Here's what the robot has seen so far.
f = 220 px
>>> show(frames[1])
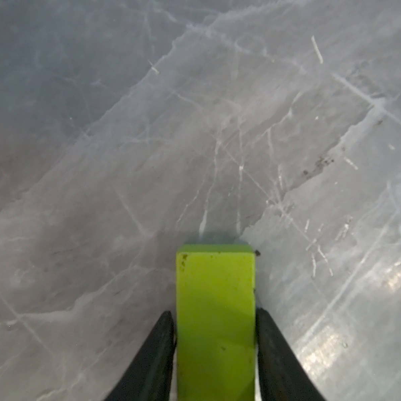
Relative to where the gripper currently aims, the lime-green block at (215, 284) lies 0 cm left and 2 cm up.
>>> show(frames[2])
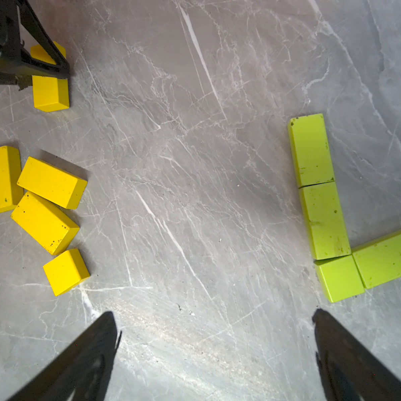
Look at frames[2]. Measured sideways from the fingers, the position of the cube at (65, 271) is 14 cm left.
